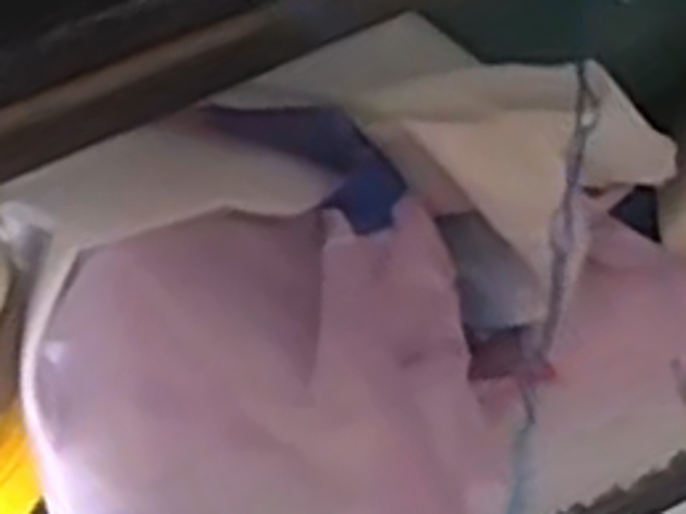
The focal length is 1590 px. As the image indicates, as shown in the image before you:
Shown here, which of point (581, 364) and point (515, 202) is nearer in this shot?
point (515, 202)

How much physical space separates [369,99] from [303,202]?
0.133ft

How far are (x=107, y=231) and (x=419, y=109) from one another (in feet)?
0.352

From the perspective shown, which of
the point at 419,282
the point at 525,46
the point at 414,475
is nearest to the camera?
the point at 414,475

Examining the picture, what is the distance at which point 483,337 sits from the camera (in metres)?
0.579

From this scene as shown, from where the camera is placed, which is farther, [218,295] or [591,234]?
[591,234]

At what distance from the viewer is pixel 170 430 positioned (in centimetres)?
49.5

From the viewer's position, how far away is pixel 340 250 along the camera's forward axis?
0.506 m

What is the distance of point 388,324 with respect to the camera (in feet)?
1.669

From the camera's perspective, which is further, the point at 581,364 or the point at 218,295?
the point at 581,364

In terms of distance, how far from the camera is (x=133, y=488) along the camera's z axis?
51.3 cm

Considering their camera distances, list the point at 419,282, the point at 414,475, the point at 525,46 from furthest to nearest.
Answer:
1. the point at 525,46
2. the point at 419,282
3. the point at 414,475

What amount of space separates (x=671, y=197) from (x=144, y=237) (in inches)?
8.79

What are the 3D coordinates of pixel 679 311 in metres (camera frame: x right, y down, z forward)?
(0.122, 0.020, 0.569)

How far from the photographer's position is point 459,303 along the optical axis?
22.46 inches

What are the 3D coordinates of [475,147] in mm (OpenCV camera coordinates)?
(43, -36, 515)

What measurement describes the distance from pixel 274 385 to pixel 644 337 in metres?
0.160

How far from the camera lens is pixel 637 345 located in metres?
0.574

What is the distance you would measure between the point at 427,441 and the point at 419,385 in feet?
0.086

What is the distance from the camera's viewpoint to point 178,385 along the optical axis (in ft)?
1.595

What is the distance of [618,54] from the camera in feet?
2.014

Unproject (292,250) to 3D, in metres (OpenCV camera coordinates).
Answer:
(-0.016, -0.002, 0.519)
